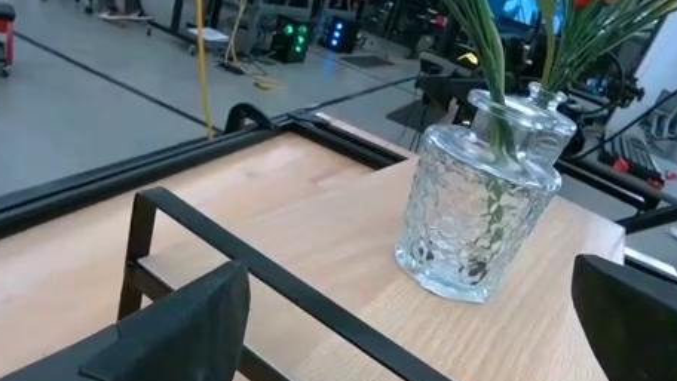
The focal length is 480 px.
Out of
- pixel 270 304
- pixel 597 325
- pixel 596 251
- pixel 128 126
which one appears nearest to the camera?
pixel 597 325

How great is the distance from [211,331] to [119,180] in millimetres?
477

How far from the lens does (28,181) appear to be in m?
1.921

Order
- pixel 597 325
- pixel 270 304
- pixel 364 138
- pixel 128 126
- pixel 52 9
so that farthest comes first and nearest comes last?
pixel 52 9
pixel 128 126
pixel 364 138
pixel 270 304
pixel 597 325

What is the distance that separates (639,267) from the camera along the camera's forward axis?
721 millimetres

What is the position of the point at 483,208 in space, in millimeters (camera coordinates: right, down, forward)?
(70, 9, 230)

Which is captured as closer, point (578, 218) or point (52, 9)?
point (578, 218)

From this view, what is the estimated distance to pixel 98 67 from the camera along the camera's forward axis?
319.0 centimetres

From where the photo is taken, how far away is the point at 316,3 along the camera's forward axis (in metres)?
5.108

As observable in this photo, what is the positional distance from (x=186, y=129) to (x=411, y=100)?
283.7 cm

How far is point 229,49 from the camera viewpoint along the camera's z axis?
4313 mm

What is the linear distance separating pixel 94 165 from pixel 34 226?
1.917 meters

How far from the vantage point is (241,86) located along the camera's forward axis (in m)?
3.762

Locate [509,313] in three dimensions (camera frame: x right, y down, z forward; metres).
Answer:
(0.093, 0.067, 0.256)

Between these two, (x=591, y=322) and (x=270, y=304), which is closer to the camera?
(x=591, y=322)

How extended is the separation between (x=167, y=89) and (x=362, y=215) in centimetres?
318.8

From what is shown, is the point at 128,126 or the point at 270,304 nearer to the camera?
the point at 270,304

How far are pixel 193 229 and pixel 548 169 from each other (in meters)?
0.171

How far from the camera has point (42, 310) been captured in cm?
35.2

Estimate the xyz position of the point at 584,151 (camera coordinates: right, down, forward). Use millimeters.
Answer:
(598, -94, 1134)

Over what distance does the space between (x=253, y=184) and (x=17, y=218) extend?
0.267 metres

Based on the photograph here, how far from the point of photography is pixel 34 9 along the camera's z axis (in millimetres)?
3885

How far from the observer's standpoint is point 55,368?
0.207 ft
